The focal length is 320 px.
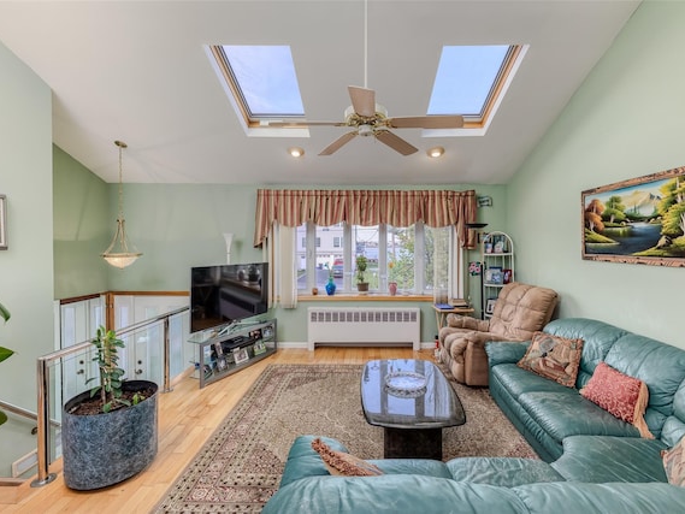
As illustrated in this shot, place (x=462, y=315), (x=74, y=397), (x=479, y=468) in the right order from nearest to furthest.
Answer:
(x=479, y=468)
(x=74, y=397)
(x=462, y=315)

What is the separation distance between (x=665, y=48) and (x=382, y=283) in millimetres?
3737

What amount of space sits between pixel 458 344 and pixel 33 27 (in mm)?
4478

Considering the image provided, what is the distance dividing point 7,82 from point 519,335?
16.7ft

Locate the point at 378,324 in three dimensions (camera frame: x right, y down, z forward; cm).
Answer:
(54, 98, 457)

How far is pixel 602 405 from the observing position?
2012 mm

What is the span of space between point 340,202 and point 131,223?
309 centimetres

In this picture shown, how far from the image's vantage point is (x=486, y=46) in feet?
8.70

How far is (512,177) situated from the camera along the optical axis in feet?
14.4

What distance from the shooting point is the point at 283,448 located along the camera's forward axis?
2.36 metres

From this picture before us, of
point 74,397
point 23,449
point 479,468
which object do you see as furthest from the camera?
point 23,449

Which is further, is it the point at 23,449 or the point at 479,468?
the point at 23,449

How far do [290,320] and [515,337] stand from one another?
118 inches

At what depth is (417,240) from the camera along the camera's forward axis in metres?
4.81

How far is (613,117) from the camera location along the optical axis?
2.55 m

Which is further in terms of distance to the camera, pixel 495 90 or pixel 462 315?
pixel 462 315

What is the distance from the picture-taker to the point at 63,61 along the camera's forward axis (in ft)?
9.23

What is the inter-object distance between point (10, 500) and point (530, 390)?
343cm

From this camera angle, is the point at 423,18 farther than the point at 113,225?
No

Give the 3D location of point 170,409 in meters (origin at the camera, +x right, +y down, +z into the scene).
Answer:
(-1.58, 1.41, 3.02)

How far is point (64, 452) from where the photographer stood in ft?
6.80

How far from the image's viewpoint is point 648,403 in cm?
183

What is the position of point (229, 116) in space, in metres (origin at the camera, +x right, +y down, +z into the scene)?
(-1.18, -1.48, 3.39)
